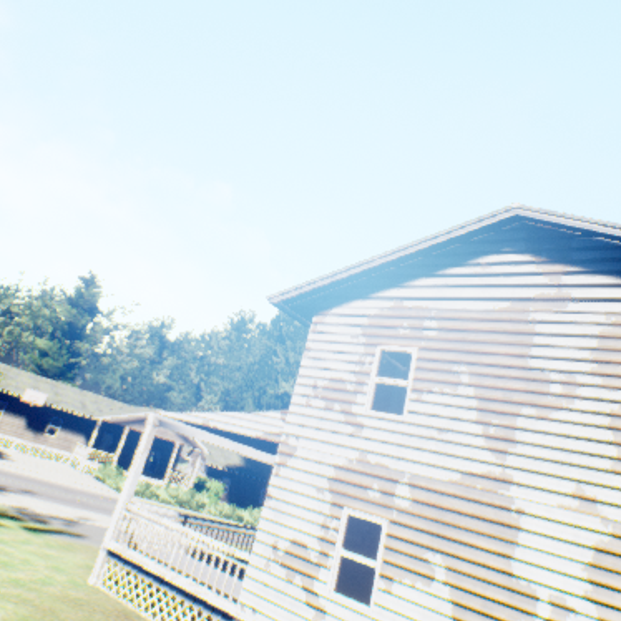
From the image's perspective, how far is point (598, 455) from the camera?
9.54 metres

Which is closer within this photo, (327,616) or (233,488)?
(327,616)

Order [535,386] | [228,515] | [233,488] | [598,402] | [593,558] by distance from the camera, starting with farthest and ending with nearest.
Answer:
[233,488], [228,515], [535,386], [598,402], [593,558]

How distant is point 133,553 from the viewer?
14585 millimetres

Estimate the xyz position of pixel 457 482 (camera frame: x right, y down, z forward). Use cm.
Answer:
(275, 315, 1067)

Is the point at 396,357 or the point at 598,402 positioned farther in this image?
the point at 396,357

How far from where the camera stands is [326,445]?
12.5m

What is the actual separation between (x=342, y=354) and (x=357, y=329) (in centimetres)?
70

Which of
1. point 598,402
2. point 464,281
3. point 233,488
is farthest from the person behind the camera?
point 233,488

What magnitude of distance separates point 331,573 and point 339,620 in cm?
76

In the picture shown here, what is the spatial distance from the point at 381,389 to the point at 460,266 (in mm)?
5407

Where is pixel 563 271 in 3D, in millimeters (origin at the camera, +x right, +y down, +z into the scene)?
(5138, -848, 10968)

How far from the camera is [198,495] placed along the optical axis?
4323 centimetres

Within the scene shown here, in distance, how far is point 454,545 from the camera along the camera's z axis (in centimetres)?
1032

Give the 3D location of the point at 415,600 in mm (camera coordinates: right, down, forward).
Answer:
(1851, 5042, 10354)

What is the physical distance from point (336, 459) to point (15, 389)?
146 feet

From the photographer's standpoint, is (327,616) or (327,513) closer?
(327,616)

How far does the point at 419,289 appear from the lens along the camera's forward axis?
12.7 m

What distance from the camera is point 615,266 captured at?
411 inches

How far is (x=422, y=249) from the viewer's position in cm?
1254

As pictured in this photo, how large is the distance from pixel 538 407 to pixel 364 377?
12.4 feet

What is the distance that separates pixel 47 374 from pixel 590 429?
205 feet

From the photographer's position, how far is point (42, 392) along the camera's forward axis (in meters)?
47.8
